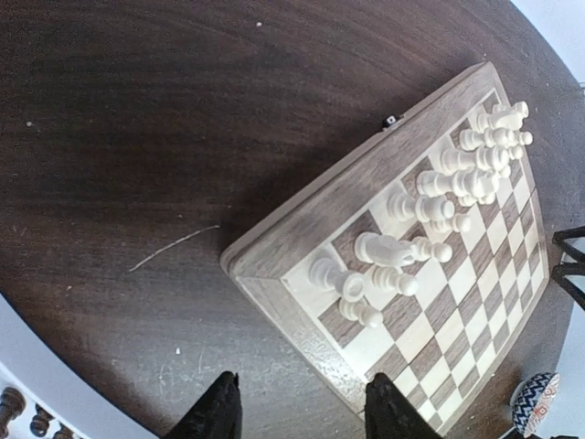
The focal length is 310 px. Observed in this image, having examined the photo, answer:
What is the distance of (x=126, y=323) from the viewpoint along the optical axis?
0.479 feet

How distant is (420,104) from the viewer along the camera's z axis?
210 millimetres

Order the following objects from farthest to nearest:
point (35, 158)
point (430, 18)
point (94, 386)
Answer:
point (430, 18), point (94, 386), point (35, 158)

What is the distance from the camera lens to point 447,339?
0.219 metres

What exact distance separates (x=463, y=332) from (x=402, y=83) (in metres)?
0.209

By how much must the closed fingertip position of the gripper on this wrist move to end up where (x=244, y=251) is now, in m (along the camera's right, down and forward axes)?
(-0.028, -0.042, 0.054)

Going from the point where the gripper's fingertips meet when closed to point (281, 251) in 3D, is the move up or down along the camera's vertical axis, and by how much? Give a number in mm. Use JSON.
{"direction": "up", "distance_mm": 42}

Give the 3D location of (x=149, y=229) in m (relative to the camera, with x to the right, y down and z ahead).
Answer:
(-0.079, 0.000, 0.148)

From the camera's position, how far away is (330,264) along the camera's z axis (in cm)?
15.9

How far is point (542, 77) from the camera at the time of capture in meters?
0.322

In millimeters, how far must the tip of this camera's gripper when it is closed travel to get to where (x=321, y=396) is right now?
133

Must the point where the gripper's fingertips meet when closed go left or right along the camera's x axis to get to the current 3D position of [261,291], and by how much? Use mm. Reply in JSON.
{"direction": "left", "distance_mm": 20}

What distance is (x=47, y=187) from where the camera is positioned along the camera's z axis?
12.2 centimetres

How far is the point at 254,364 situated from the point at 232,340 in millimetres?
23

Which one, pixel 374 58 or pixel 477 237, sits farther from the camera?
pixel 477 237

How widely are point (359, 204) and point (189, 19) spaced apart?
0.147 meters

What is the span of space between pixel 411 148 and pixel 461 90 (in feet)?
0.260

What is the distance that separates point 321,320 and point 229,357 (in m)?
0.061

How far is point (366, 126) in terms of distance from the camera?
0.196 meters

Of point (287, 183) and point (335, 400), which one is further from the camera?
point (335, 400)

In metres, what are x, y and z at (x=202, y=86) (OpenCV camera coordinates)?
(-0.054, -0.078, 0.151)

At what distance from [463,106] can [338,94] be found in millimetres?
103

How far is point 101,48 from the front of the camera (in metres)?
0.124

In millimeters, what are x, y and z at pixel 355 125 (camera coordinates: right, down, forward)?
(36, -67, 192)

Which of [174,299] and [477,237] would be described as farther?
[477,237]

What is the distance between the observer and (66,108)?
4.76 inches

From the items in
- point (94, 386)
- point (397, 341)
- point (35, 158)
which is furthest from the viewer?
point (397, 341)
